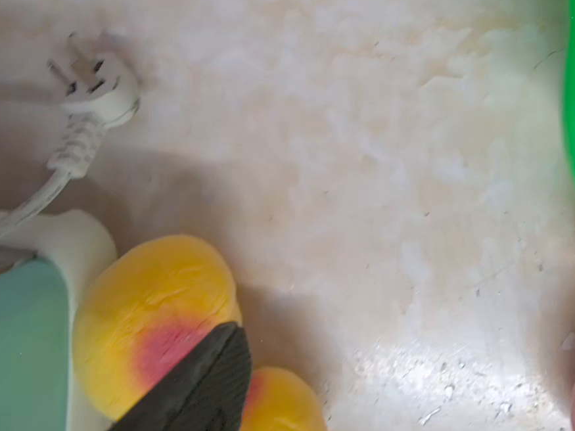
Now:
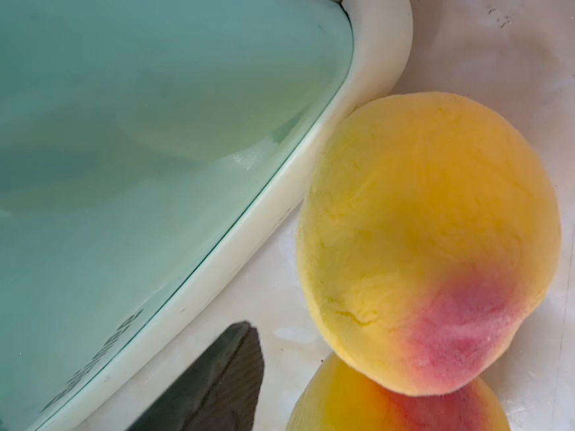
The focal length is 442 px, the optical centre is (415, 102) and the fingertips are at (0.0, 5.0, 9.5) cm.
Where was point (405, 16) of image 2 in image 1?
[92, 225]
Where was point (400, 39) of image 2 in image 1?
[96, 238]
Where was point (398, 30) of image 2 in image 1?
[91, 236]
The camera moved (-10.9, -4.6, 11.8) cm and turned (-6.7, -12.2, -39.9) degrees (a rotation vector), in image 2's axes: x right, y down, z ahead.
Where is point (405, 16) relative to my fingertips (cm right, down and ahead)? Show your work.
Same point in image 1: (92, 225)
Lens distortion: small
With the camera's turn undone = (92, 225) rotated by (6.7, 12.2, 39.9) degrees = (226, -13)
Parallax in x = 226 - 405 = -179 px
Pixels from centre = 226 - 415 = -189 px
Depth = (focal length * move right - pixels from centre * move ahead) / parallax = (442 * (-10.9) - (-189) * 11.8) / (-179) = (-4817.8 - (-2230.2)) / (-179) = -2587.6 / (-179) = 14.5 cm
Right of the camera ~ -0.3 cm
Down from the camera ~ -2.6 cm
Offset = (right, down, depth) - fingertips = (-0.3, -2.6, 14.5) - (0.0, 5.0, 9.5) = (-0.3, -7.6, 5.0) cm
Would the fingertips close on that exact spot? no
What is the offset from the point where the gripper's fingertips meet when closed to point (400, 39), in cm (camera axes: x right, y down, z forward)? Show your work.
Same point in image 1: (96, 238)
Lens distortion: small
With the camera's turn undone = (96, 238) rotated by (6.7, 12.2, 39.9) degrees = (222, -2)
Parallax in x = 222 - 400 = -178 px
Pixels from centre = 222 - 415 = -193 px
Depth = (focal length * move right - pixels from centre * move ahead) / parallax = (442 * (-10.9) - (-193) * 11.8) / (-178) = (-4817.8 - (-2277.4)) / (-178) = -2540.4 / (-178) = 14.3 cm
Right of the camera = (x - centre x) * depth / focal length = (400 - 415) * 14.3 / 442 = -0.5 cm
Down from the camera = (y - centre y) * depth / focal length = (39 - 102) * 14.3 / 442 = -2.0 cm
Offset = (right, down, depth) - fingertips = (-0.5, -2.0, 14.3) - (0.0, 5.0, 9.5) = (-0.5, -7.0, 4.8) cm
Would the fingertips close on that exact spot? no
